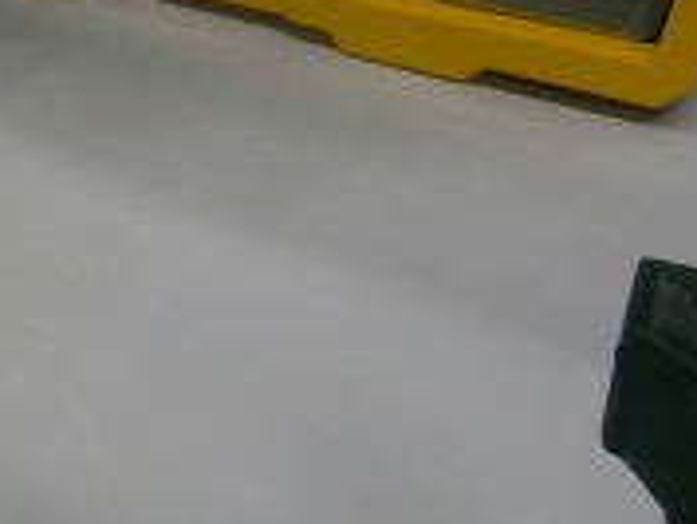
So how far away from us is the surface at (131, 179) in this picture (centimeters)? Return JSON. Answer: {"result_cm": 27.8}
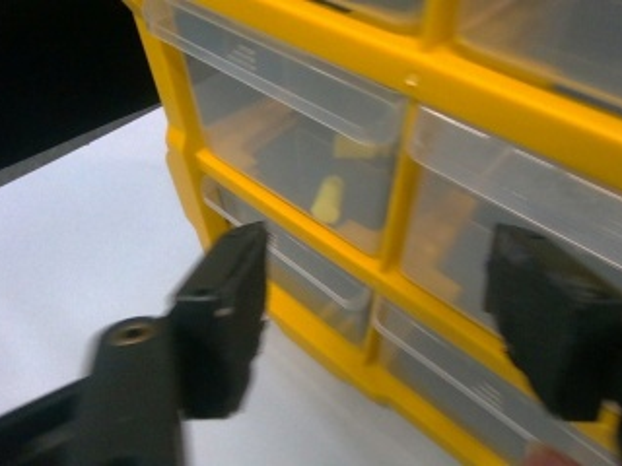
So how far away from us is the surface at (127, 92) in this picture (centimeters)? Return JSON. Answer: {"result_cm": 123.7}
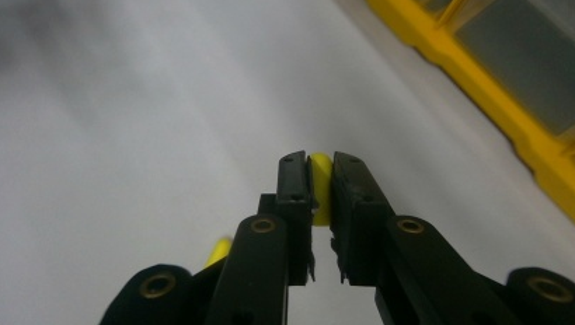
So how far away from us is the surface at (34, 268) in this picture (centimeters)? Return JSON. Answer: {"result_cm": 21.7}
